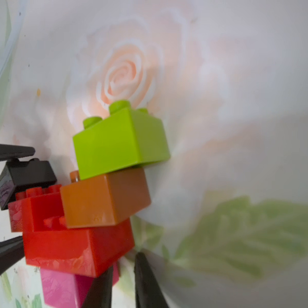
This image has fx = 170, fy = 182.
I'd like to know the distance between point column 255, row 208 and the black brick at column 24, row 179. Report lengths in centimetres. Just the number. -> 14.2
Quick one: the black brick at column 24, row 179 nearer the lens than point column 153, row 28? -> no
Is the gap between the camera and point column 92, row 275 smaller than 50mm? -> no
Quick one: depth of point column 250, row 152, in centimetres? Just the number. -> 7.7
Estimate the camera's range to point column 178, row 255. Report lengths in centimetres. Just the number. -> 9.0
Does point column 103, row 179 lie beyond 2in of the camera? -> yes
